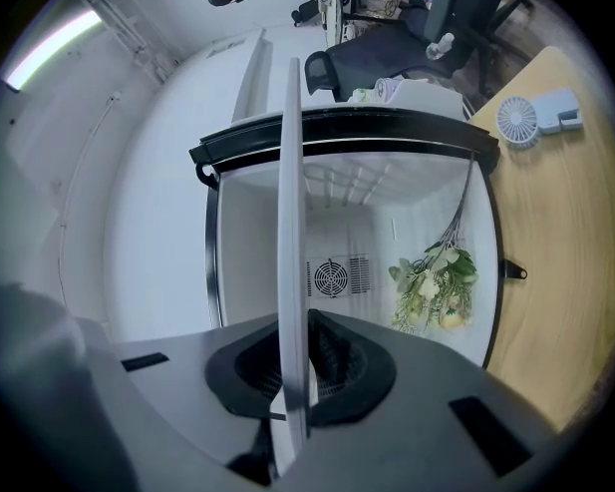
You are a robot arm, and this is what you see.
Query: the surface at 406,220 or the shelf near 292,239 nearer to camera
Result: The shelf near 292,239.
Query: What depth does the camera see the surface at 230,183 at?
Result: 7.5 inches.
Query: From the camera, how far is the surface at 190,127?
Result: 26.8 inches.
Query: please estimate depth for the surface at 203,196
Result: 24.2 inches.
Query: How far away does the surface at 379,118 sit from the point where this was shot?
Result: 4.9 inches.
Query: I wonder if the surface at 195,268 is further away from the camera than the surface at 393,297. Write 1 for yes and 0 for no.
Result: 1
